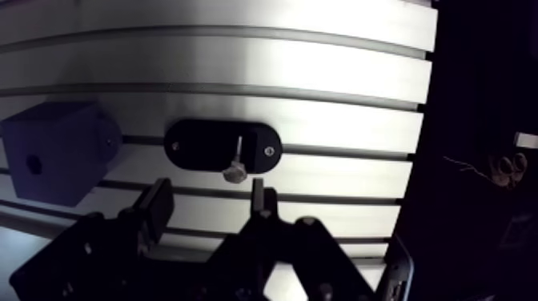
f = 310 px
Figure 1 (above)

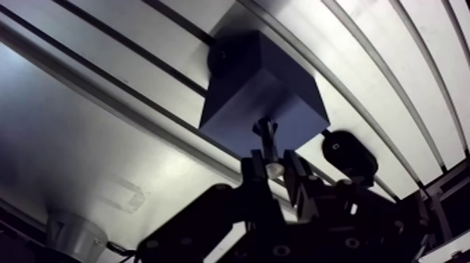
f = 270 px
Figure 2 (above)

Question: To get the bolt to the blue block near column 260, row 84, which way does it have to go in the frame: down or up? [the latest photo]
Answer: Up

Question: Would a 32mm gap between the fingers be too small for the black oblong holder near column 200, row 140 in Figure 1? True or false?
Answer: True

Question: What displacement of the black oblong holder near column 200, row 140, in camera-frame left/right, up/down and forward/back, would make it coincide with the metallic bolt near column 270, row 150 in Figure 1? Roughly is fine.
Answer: Right 59mm, down 8mm and forward 4mm

